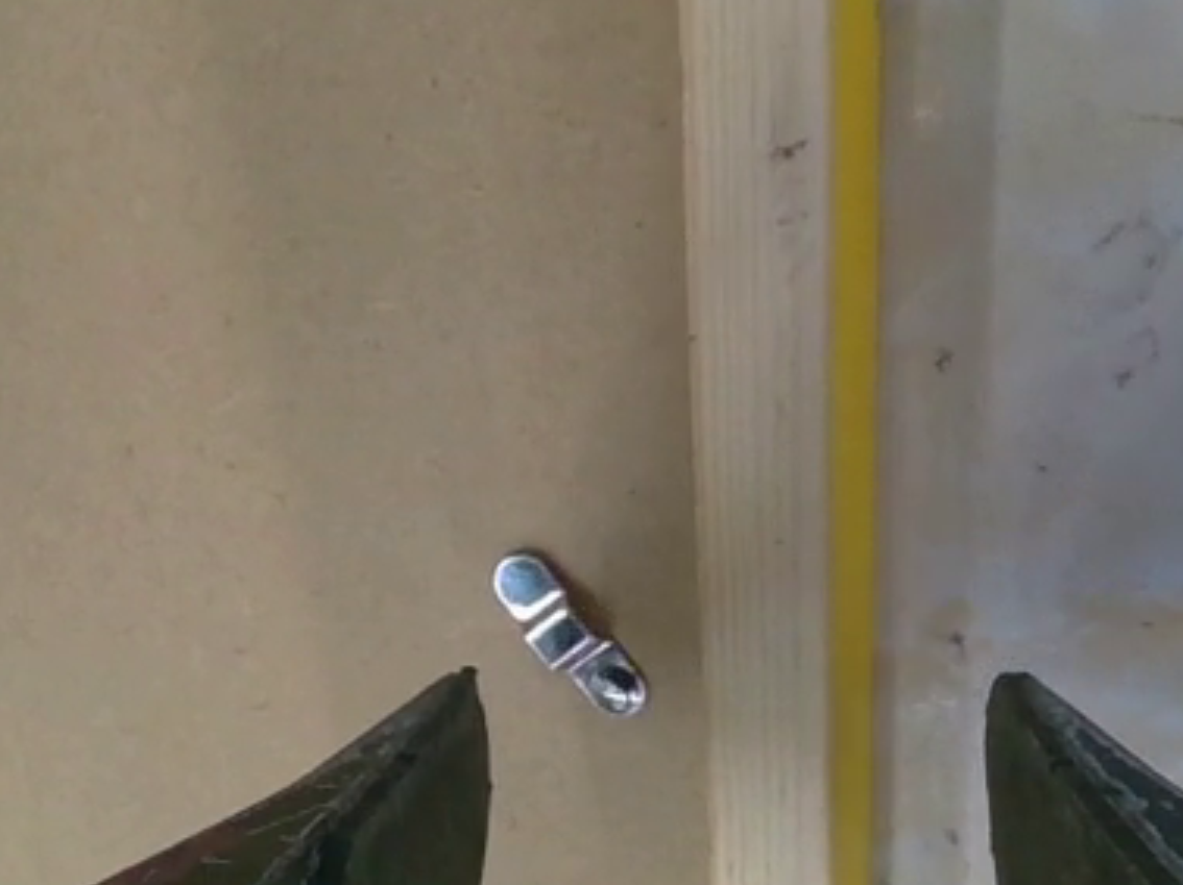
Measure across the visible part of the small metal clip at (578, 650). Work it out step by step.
True span ~ 2.5 cm
Endpoints: (501, 561), (632, 712)
Apparent span = sqrt((632 - 501)**2 + (712 - 561)**2) = 200 px
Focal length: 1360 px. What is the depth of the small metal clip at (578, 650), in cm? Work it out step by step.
Depth = focal length * true span / apparent span = 1360 * 2.5 / 200 = 17.0 cm
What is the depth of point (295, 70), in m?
0.152
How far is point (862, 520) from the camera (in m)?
0.158
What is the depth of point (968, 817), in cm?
16.8
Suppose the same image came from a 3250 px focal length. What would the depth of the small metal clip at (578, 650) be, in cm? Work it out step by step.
Depth = focal length * true span / apparent span = 3250 * 2.5 / 200 = 40.6 cm
